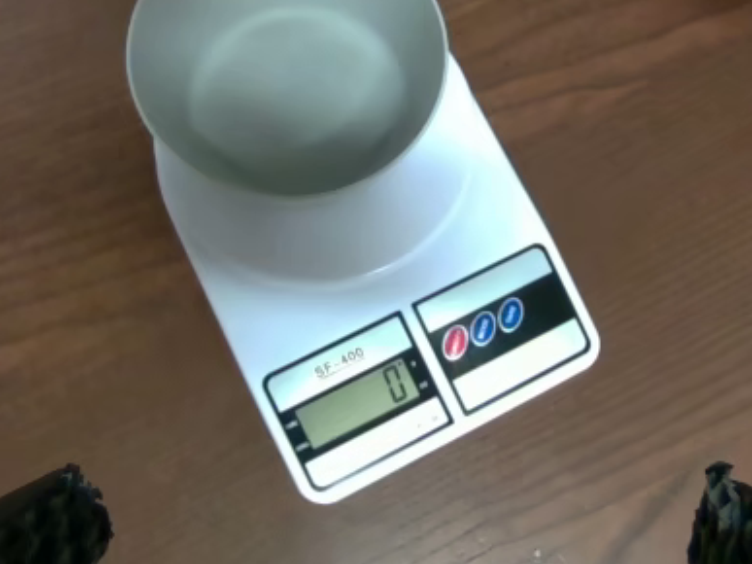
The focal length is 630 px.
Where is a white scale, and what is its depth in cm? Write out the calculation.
Location: (395, 300)
Opposite edges: (224, 333), (520, 185)
Apparent size = sqrt((520 - 224)^2 + (333 - 185)^2) = 331 px
Physical size ≈ 15.0 cm
Distance from the camera = focal length * physical size / apparent size = 630 * 15.0 / 331 = 28.5 cm
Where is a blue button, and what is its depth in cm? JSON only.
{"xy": [512, 308], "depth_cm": 28.9}
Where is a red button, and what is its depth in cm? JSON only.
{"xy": [457, 337], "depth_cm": 28.5}
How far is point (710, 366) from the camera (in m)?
0.311
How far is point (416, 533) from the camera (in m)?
0.286
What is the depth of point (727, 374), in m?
0.311
